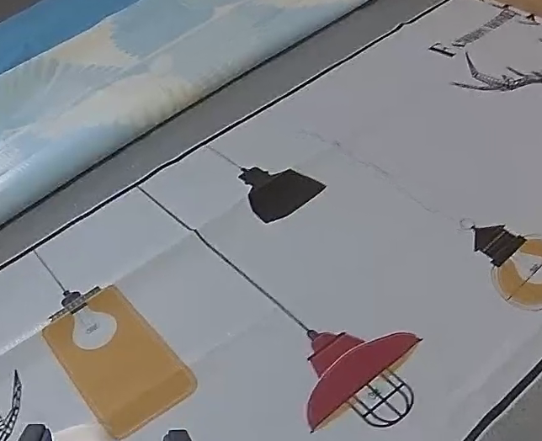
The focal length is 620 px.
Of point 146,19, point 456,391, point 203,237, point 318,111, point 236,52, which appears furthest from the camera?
point 146,19

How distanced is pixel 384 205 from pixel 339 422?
170 millimetres

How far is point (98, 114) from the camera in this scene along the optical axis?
569mm

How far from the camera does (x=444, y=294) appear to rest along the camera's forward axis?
37.1 cm

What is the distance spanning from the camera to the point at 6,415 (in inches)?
13.63

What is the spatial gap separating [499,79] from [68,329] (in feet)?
1.368

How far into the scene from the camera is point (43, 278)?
438 mm

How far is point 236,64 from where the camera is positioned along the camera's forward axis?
606mm

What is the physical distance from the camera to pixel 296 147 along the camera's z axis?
503 millimetres

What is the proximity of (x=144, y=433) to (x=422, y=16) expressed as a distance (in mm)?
512

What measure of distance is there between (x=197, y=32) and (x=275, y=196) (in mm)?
303

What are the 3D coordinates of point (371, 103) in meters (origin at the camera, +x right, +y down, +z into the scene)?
(0.089, -0.100, 0.535)

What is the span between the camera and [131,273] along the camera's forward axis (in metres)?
0.425

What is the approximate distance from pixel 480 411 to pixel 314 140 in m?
0.266

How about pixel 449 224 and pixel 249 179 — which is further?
pixel 249 179

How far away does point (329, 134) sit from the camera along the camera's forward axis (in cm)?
51.1

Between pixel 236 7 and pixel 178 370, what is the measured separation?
0.493 metres

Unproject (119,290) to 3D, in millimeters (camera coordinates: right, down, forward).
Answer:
(-102, 47, 414)

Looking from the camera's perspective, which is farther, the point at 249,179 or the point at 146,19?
the point at 146,19

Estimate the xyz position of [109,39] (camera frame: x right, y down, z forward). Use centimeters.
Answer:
(-18.6, -22.3, 72.9)

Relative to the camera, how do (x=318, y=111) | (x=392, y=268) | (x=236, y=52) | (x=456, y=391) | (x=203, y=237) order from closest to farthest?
(x=456, y=391)
(x=392, y=268)
(x=203, y=237)
(x=318, y=111)
(x=236, y=52)

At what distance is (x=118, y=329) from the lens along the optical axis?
389mm

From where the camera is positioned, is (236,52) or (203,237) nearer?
(203,237)
